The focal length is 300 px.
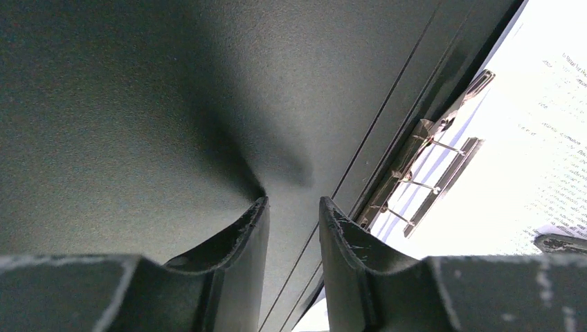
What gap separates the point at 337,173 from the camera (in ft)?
0.534

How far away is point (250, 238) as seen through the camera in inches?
3.59

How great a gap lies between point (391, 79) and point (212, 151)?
0.292ft

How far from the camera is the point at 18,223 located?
0.368 ft

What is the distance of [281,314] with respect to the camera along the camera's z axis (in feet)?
0.733

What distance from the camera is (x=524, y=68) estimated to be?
0.567ft

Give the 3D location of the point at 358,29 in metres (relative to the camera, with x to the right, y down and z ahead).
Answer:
(0.025, -0.056, 0.121)

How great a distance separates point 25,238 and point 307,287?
164mm

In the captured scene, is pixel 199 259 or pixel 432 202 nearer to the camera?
pixel 199 259

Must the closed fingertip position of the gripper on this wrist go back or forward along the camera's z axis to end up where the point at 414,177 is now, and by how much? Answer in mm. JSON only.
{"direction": "forward", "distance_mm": 24}

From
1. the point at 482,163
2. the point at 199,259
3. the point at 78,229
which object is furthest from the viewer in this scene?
the point at 482,163

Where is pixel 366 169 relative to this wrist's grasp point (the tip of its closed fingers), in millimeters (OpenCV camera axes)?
(42, -17, 20)

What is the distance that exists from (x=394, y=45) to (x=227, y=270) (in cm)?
11.7

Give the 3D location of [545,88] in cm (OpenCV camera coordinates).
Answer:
(16.2, -5.1, 19.1)

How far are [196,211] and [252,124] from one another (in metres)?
0.051

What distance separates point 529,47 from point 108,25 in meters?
0.203

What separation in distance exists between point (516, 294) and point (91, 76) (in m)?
0.117

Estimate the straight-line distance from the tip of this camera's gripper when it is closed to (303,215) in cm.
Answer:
2.4

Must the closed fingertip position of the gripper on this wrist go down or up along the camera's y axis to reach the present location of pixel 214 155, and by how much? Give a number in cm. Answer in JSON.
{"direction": "up", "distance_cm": 2.3}

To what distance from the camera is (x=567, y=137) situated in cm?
23.9

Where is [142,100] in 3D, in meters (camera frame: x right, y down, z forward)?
(-0.054, -0.023, 0.104)

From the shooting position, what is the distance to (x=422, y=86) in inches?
5.93

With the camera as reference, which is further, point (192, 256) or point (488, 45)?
point (488, 45)

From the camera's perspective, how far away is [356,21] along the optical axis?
0.119m

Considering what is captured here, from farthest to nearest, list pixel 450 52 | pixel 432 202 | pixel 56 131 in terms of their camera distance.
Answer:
pixel 432 202 > pixel 450 52 > pixel 56 131

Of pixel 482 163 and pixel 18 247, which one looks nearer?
pixel 18 247

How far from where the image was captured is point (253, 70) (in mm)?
114
